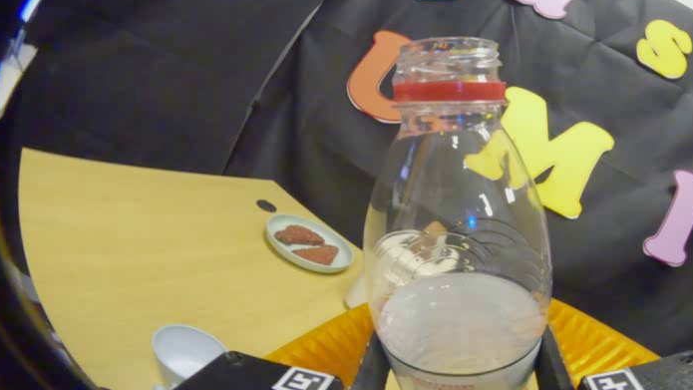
The bottle at x=458, y=248 to the orange coaster at x=602, y=343, how far? Round it. Use a full sentence. Measured in 3D, the distance from the bottle at x=458, y=248 to the orange coaster at x=602, y=343 is 0.07 m.
For the bottle at x=458, y=248 and pixel x=664, y=183, which is farther from the camera? Use a full sentence. For the bottle at x=458, y=248 versus pixel x=664, y=183, the deeper object is pixel x=664, y=183.
Is pixel x=334, y=287 nearer to the camera than pixel x=470, y=88, or the other way round? Use a full sentence. Depth-wise, of pixel x=470, y=88 and pixel x=334, y=287, the nearer is pixel x=470, y=88.
depth from camera for pixel x=554, y=250
Round it. Use a full sentence. The photo places pixel x=554, y=250 at a depth of 0.67 m.
Which one is deeper in the image, the orange coaster at x=602, y=343 or pixel x=491, y=36? Use a full sentence. Of pixel x=491, y=36 and the orange coaster at x=602, y=343, the camera is farther from pixel x=491, y=36.
